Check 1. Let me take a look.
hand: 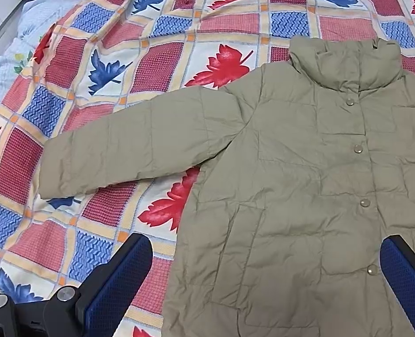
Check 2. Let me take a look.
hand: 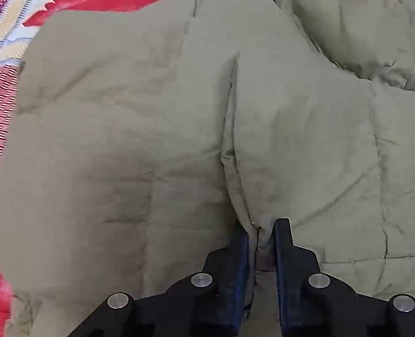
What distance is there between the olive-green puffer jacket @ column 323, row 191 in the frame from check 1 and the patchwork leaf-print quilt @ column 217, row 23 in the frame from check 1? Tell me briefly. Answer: The distance is about 473 mm.
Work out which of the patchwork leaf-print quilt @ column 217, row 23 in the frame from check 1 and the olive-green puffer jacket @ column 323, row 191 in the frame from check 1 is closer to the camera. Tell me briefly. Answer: Should be the olive-green puffer jacket.
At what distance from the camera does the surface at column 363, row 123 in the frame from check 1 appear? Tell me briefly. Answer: I'd say 420 mm.
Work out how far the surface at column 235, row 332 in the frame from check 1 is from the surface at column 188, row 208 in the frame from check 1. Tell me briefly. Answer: It's about 197 mm.
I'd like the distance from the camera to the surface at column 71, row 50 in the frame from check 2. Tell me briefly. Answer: 139 mm from the camera.
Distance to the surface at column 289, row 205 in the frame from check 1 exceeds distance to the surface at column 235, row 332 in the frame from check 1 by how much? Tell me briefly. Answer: by 64 mm
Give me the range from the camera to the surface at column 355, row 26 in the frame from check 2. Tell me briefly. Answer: Somewhere near 167 mm.
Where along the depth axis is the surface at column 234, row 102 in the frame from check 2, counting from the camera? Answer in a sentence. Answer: The camera is 140 mm from the surface at column 234, row 102 in the frame from check 2.
